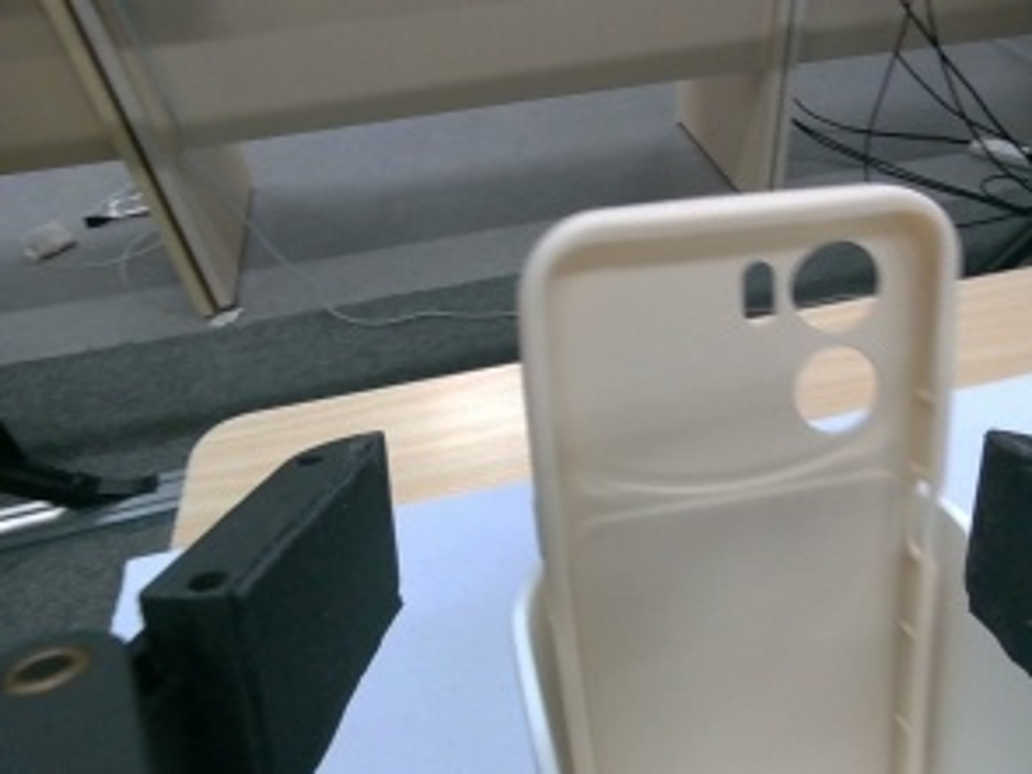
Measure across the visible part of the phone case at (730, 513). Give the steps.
Real size ≈ 8.5 cm
Edges: (536, 513), (932, 513)
Size in pixels = 932 − 536 = 396 px
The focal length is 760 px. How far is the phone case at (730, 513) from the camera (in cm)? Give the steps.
Distance from the camera = focal length × real size ÷ size in pixels = 760 × 8.5 ÷ 396 = 16.3 cm
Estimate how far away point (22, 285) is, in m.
1.603
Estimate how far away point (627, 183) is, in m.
1.927
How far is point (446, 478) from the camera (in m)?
0.327
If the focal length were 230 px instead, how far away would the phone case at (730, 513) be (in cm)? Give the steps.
Distance from the camera = focal length × real size ÷ size in pixels = 230 × 8.5 ÷ 396 = 4.9 cm
